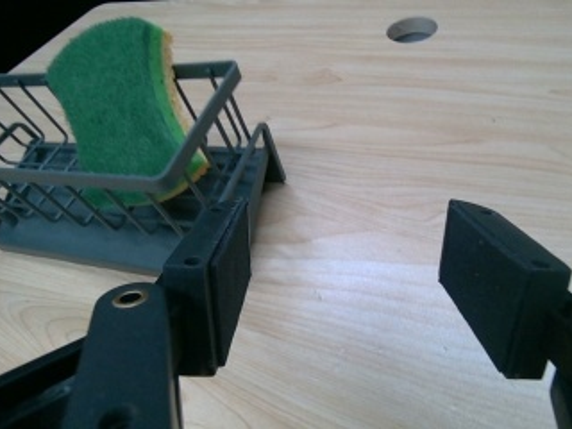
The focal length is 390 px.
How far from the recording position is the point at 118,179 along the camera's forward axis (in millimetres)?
191

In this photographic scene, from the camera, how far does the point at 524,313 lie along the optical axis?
70 mm

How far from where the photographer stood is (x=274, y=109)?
1.178 ft

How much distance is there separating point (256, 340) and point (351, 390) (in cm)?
6.1

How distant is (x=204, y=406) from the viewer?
8.29 inches

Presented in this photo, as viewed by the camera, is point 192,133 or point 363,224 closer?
point 192,133

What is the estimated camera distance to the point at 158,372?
2.10 inches

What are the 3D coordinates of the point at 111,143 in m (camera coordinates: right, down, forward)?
(-0.096, -0.039, 0.223)

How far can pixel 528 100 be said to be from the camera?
0.283 m

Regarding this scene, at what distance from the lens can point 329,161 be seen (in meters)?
0.299

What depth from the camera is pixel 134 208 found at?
0.270 metres

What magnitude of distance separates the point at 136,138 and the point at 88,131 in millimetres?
34

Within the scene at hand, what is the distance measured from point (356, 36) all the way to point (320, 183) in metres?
0.205

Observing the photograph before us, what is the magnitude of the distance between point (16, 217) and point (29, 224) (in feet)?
0.049

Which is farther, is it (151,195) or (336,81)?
(336,81)

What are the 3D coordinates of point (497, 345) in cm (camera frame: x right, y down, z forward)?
(4.4, 2.7, 7.7)

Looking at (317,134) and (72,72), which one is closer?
(72,72)

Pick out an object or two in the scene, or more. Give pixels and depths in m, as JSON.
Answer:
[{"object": "sponge", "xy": [118, 99], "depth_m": 0.218}]
